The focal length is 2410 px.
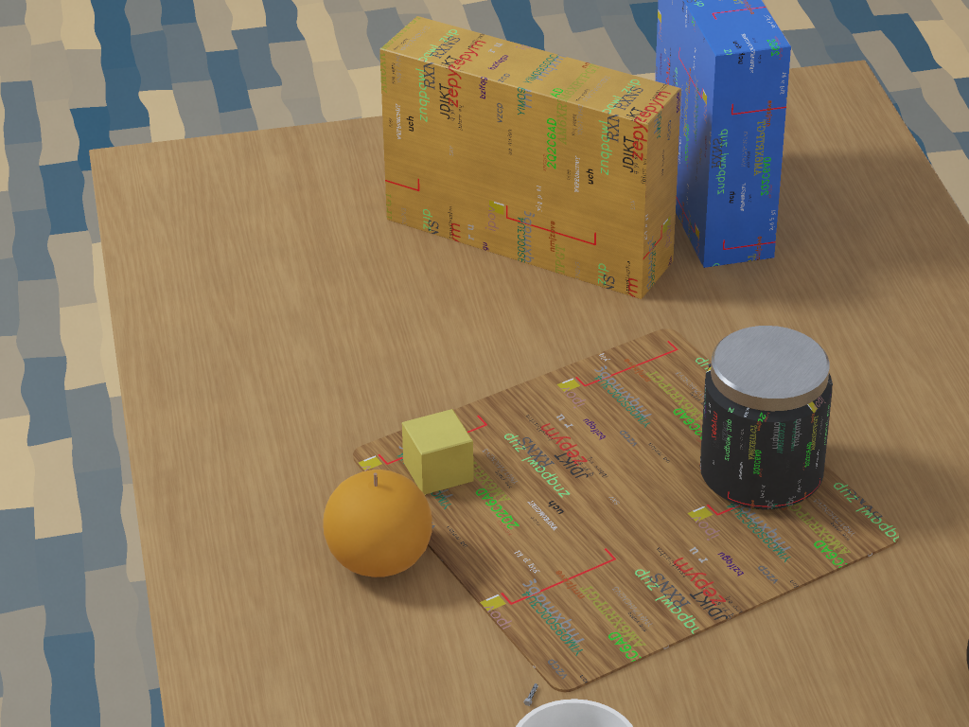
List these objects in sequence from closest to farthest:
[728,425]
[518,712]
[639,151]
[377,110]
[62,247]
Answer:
[518,712], [728,425], [639,151], [62,247], [377,110]

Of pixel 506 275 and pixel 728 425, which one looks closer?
pixel 728 425

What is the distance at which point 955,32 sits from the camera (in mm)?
3752

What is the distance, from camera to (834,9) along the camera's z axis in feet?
12.502

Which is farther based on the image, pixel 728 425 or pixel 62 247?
pixel 62 247

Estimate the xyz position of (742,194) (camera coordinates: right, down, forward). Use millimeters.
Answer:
(205, -134, 1915)

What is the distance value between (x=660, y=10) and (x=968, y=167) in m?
1.587

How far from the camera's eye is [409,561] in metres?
1.645

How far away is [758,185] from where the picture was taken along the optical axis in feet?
6.275

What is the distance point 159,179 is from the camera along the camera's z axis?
2.062m

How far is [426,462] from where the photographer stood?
1.714m

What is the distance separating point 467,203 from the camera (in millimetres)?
1954

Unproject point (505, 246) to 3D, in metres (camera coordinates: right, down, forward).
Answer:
(0.017, -0.095, 1.960)

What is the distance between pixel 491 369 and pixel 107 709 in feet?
3.157

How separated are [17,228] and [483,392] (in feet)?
5.491

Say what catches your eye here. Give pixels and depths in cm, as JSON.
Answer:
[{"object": "jar", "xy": [766, 417], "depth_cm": 166.0}, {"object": "box", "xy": [726, 122], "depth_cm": 186.9}]

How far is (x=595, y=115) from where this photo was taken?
183.7 cm

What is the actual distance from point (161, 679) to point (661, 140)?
579mm
